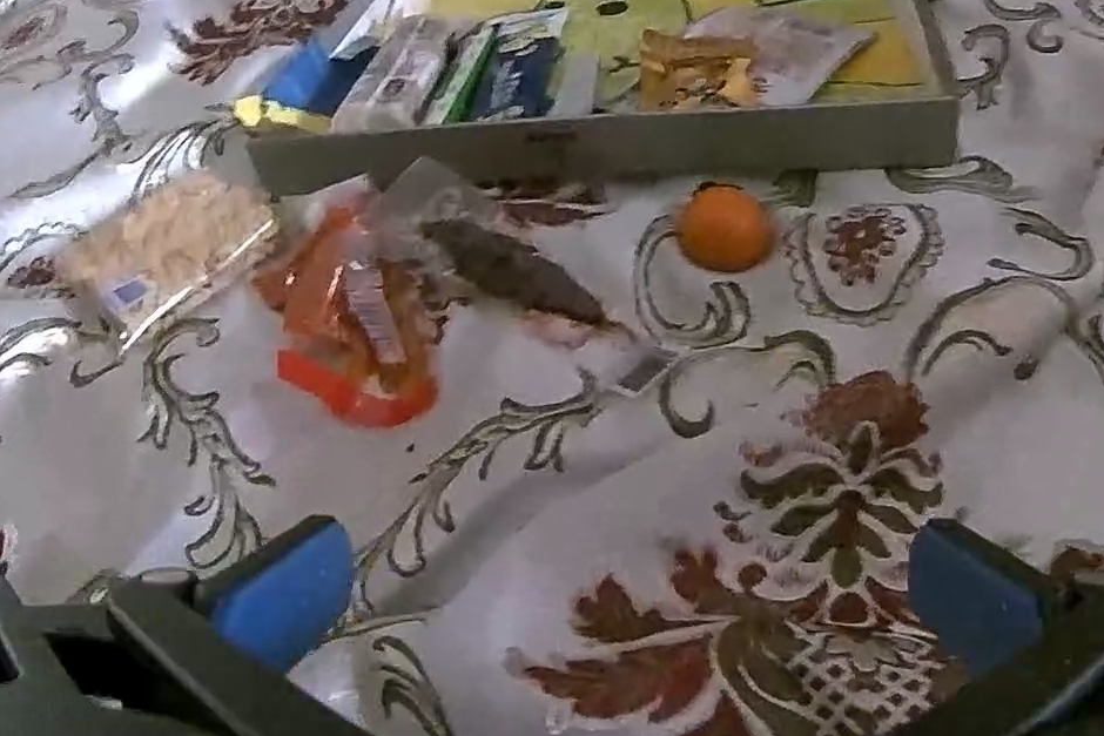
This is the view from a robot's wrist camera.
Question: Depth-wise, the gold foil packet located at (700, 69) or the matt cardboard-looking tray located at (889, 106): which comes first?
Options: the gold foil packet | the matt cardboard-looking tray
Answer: the matt cardboard-looking tray

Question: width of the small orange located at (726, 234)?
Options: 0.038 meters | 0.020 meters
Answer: 0.038 meters

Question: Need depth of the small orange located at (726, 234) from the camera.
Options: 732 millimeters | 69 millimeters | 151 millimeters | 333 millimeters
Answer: 333 millimeters

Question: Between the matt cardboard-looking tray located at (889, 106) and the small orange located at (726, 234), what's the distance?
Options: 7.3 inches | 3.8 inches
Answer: 3.8 inches

